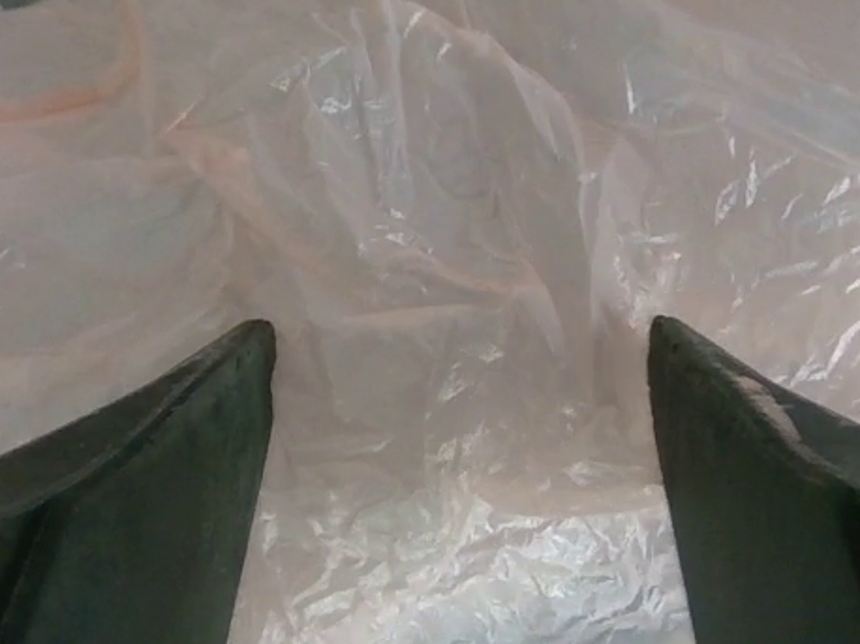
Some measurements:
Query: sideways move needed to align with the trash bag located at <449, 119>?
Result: left by 0.002 m
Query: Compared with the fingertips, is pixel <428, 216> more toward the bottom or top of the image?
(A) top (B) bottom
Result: (A)
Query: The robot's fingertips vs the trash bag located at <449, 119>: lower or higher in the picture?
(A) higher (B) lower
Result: (B)
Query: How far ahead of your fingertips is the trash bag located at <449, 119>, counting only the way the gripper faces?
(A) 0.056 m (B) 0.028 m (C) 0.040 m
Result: (A)
